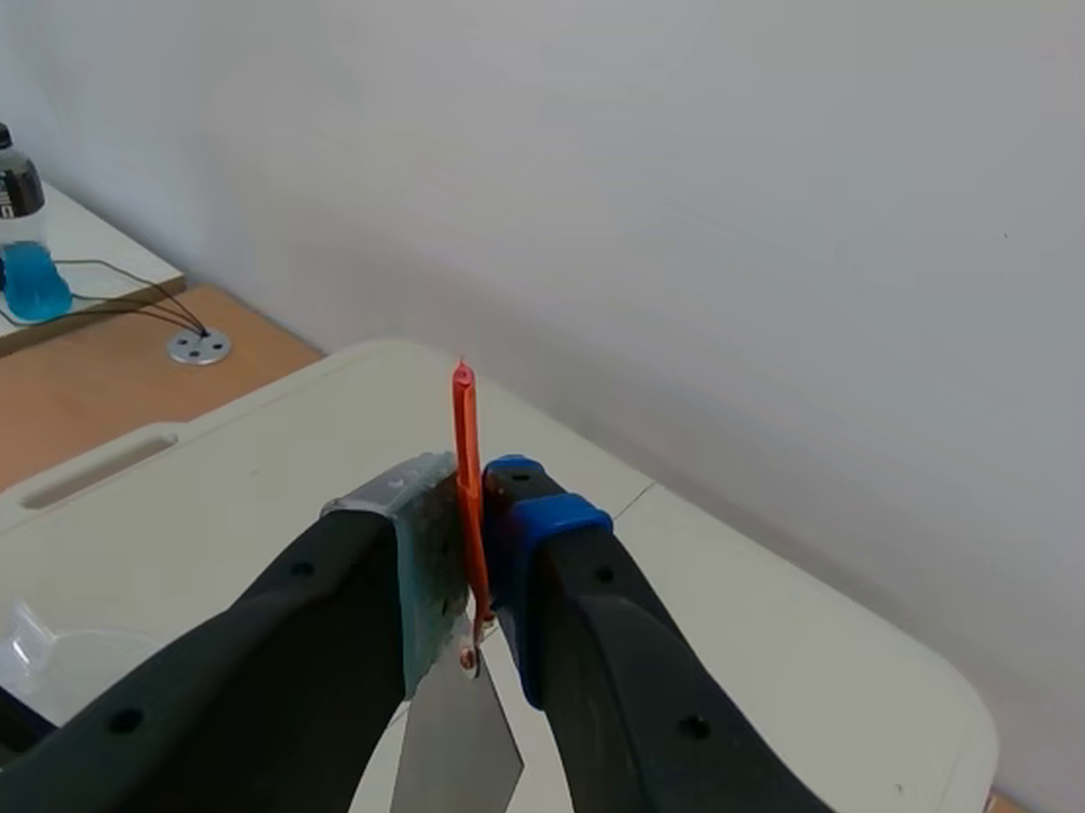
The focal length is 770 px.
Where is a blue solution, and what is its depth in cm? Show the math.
Position in the image: (36, 292)
Endpoints: (5, 293), (54, 269)
Span in the image = √((54 - 5)² + (293 - 269)²) = 55 px
Actual span ≈ 6.3 cm
Depth = focal length × actual span / span in the image = 770 × 6.3 / 55 = 88.2 cm
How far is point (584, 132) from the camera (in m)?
0.62
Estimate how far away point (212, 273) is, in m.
1.05
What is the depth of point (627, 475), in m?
0.57
